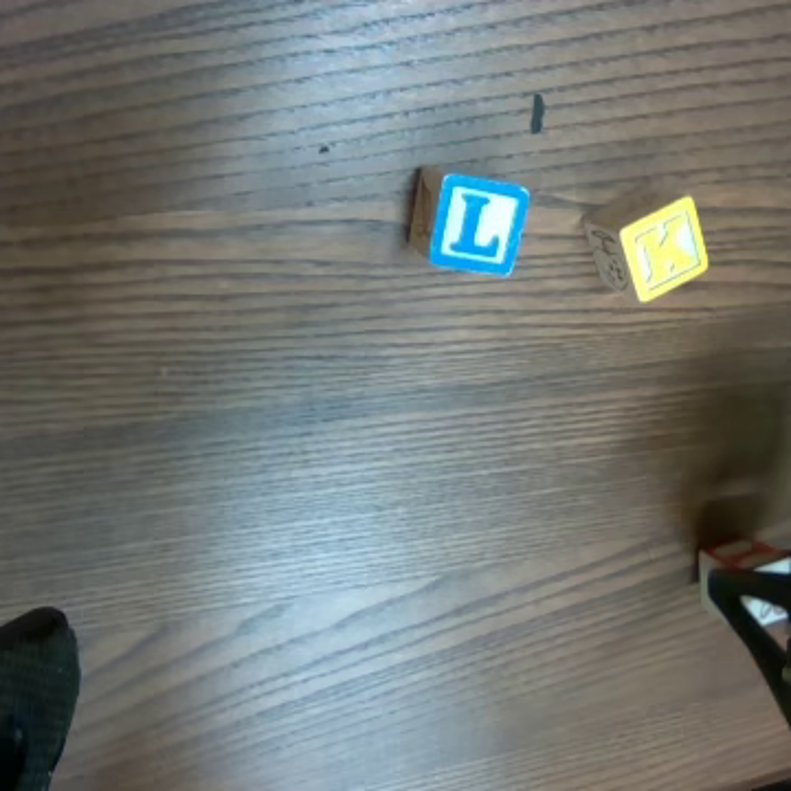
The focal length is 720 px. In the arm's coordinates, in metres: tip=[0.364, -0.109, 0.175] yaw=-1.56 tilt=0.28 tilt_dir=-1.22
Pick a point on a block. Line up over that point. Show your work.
Block: at (471, 209)
Spot straight below the gripper: (305, 313)
Offset right in the image ≈ 0.052 m
Offset up in the image ≈ 0.039 m
Image right, in the arm's axes = (cos(yaw), sin(yaw)) = (cos(-1.56), sin(-1.56)) = (0.011, -1.000)
Image up, in the arm's axes = (-sin(yaw), cos(yaw)) = (1.000, 0.011)
Move = offset right × image right + offset up × image up = 0.052 × (0.011, -1.000) + 0.039 × (1.000, 0.011) = (0.040, -0.052) m
Target = tip + move = (0.364, -0.109) + (0.040, -0.052) = (0.404, -0.161) m
Distance to move = √(0.040² + (-0.052)²) = 0.066 m
Already lined up (within 0.02 m)? 0.066 ≥ 0.02, so no
